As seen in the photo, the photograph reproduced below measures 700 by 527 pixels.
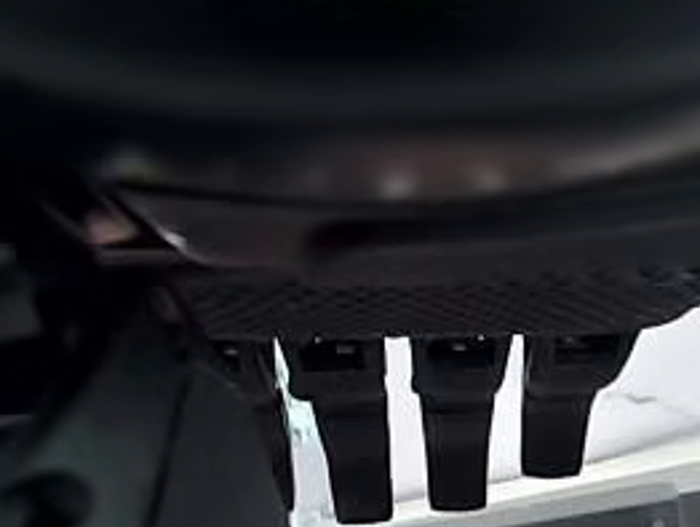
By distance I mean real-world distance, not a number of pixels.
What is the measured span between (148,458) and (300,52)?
3.0 centimetres

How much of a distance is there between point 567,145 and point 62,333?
3.8cm

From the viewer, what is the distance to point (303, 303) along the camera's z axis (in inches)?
2.94

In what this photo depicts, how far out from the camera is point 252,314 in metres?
0.07

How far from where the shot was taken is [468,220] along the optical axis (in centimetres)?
6.2

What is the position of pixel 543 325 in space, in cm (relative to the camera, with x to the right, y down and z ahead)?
(2.2, 0.7, 9.0)

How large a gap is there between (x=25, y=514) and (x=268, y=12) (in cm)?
3.4

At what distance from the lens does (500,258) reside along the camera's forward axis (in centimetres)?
6.7

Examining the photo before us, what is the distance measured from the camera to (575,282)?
0.250 ft

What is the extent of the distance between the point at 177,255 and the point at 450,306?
2.8 cm

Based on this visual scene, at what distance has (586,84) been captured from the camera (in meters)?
0.06

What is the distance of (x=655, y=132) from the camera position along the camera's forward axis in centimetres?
5.8

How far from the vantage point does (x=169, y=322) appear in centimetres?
6.7

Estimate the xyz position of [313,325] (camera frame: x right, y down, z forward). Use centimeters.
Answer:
(-0.3, 0.6, 7.9)

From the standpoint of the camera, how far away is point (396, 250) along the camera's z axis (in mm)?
64

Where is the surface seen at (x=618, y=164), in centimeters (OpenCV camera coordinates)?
(2.0, -0.7, 5.9)
